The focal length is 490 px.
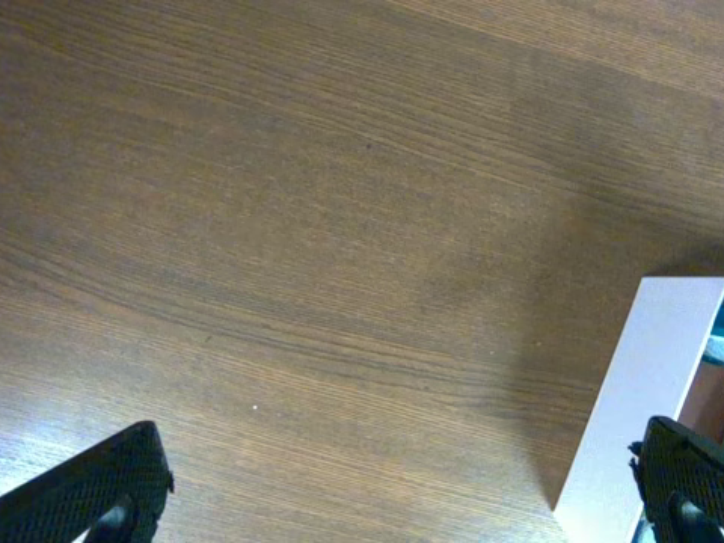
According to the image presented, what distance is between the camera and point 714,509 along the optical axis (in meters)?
0.068

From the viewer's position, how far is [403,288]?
0.357 m

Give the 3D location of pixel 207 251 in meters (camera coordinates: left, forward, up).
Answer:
(0.110, 0.366, 0.015)

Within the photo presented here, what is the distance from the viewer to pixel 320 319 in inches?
14.18

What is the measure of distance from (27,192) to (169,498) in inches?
9.56

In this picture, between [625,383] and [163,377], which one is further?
[163,377]

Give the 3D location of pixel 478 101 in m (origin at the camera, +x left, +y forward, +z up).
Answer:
(-0.088, 0.358, 0.126)

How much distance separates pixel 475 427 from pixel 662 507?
0.281m

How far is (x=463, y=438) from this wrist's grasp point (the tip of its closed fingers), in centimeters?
28.1

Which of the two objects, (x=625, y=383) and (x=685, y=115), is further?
(x=685, y=115)

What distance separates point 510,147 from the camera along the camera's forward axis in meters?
0.356

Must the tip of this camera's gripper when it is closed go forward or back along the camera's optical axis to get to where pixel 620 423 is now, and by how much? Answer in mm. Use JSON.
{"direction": "forward", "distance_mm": 211}

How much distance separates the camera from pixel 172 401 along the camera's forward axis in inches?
14.35

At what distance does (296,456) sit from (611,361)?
241mm

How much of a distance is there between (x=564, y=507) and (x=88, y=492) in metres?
0.350

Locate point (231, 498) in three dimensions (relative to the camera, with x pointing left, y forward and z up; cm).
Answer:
(9.3, 36.1, -16.4)

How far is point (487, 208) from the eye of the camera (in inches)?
13.99

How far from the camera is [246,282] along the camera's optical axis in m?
0.363

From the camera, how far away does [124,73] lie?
37.2cm

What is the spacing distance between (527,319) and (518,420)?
0.075 metres

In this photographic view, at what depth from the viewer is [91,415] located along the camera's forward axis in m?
0.367

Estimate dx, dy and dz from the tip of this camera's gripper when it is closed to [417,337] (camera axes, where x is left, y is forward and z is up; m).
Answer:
(-0.033, 0.261, -0.014)

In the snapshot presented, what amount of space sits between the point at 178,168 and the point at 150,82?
2.63 inches

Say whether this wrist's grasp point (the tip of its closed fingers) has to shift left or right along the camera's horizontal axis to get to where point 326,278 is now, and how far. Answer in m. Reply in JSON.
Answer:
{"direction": "left", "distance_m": 0.033}
